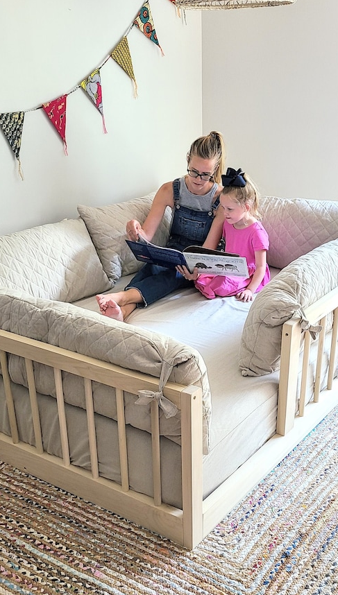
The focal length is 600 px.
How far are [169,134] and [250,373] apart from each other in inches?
67.1

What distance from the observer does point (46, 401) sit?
5.78 feet

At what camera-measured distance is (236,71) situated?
3202 millimetres

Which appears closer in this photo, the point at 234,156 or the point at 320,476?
the point at 320,476

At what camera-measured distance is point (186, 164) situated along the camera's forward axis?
3.30m

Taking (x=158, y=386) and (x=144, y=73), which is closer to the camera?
(x=158, y=386)

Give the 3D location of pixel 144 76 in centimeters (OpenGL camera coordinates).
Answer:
(-12, 106, -287)

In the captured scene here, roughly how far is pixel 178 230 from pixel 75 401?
1156 mm

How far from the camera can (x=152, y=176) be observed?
310 centimetres

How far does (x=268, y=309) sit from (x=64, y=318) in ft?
1.95

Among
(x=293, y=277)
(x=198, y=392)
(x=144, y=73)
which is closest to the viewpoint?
(x=198, y=392)

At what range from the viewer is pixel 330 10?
2.86 metres

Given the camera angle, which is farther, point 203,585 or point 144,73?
point 144,73

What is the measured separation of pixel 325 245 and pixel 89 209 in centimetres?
100

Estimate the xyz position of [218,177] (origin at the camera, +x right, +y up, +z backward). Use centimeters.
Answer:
(21, 51, -256)

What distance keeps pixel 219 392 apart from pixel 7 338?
63 centimetres

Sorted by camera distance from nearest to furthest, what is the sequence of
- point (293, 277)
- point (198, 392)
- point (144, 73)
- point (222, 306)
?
point (198, 392) < point (293, 277) < point (222, 306) < point (144, 73)

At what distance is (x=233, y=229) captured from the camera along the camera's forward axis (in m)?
2.45

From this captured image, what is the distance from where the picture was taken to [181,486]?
1.52m

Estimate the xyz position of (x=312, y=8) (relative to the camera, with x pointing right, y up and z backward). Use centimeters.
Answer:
(70, 141, -290)

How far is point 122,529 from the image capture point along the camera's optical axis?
164 cm

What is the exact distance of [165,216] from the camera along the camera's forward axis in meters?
2.72

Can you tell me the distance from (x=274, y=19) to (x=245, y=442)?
7.45 feet
